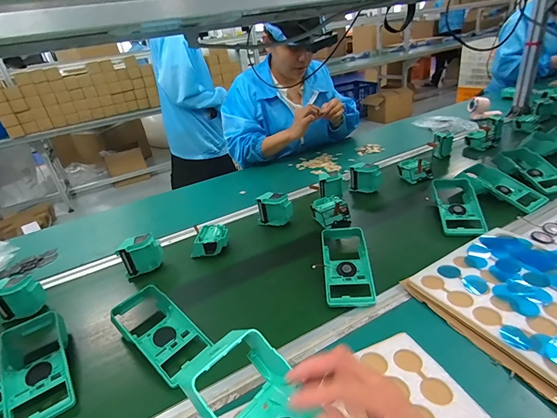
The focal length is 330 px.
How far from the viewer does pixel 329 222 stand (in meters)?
0.801

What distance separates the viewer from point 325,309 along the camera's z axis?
55.2 centimetres

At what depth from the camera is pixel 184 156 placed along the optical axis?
1.556 meters

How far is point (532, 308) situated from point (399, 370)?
0.231 metres

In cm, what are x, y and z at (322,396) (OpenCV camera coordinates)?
(3.6, 15.2, 26.6)

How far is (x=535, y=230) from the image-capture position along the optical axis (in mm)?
665

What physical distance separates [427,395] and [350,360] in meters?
0.182

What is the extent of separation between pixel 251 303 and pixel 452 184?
24.09 inches

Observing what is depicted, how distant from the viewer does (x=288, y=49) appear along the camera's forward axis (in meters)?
1.087

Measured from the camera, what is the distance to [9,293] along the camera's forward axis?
23.78 inches

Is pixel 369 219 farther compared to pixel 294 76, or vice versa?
pixel 294 76

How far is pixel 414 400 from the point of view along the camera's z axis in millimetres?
391

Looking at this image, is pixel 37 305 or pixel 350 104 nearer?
pixel 37 305

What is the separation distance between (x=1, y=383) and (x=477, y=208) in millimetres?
932

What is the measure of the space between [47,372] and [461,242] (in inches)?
31.34

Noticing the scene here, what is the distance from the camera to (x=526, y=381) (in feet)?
1.344

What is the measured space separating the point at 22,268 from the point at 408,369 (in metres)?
0.873

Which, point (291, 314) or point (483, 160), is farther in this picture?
point (483, 160)

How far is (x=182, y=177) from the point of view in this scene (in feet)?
5.979

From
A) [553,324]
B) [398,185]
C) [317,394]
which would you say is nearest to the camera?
[317,394]

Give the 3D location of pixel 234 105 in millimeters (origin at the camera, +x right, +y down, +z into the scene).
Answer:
(-167, -392, 1233)

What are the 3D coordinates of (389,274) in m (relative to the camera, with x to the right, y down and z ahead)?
(0.263, 0.155, 0.776)

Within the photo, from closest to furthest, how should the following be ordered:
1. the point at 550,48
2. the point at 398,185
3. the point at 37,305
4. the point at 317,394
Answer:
the point at 317,394 → the point at 37,305 → the point at 398,185 → the point at 550,48
